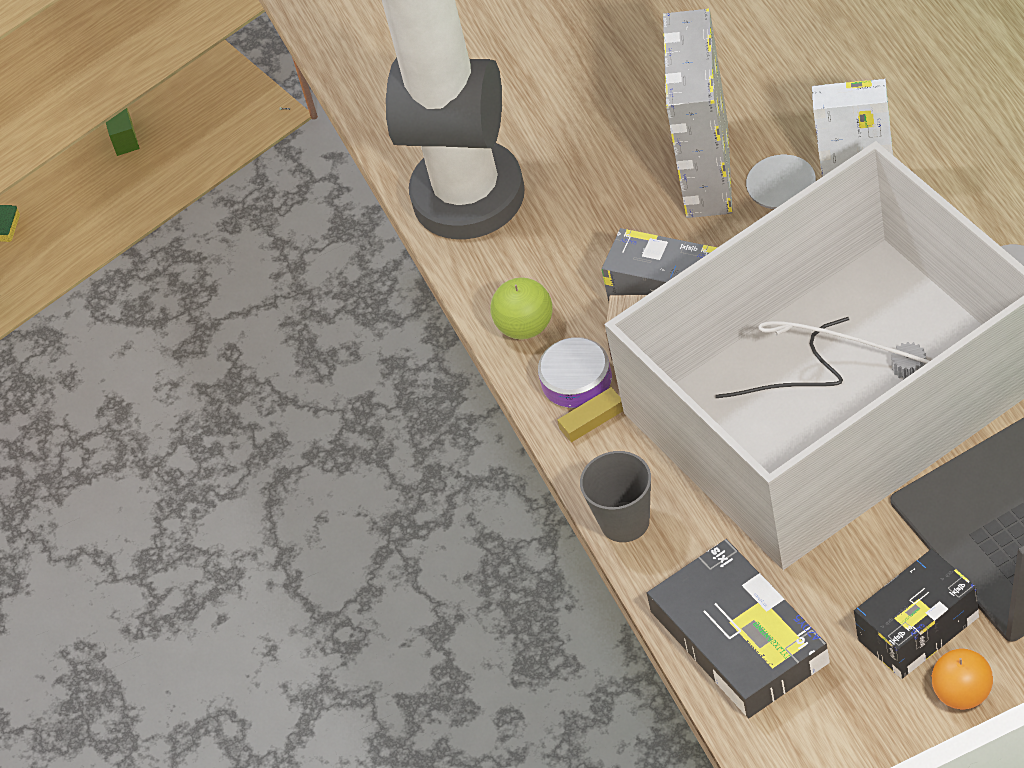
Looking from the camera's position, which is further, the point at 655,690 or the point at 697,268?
the point at 655,690

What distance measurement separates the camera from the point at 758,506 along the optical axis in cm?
366.0

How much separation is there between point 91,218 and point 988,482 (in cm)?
215.6

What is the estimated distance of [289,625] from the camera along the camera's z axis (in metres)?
4.899

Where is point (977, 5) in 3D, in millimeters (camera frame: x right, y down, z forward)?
(592, -482, 4194)

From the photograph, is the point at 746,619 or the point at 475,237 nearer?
the point at 746,619

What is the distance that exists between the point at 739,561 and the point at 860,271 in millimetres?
462

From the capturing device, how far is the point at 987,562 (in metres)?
3.665

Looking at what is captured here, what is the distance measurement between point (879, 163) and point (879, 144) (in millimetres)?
24

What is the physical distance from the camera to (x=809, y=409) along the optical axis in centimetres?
384.4

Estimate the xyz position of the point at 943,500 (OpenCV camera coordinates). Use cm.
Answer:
(48.8, 13.2, 372.5)

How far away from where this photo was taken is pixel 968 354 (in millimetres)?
3673

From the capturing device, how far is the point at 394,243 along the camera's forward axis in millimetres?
5324

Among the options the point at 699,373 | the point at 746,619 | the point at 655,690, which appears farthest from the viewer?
the point at 655,690

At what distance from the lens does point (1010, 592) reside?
3636mm

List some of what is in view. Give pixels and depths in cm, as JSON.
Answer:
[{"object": "gear", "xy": [907, 363], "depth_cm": 383.5}]

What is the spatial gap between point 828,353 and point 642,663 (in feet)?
3.257

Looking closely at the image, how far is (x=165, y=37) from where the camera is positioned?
17.354 ft
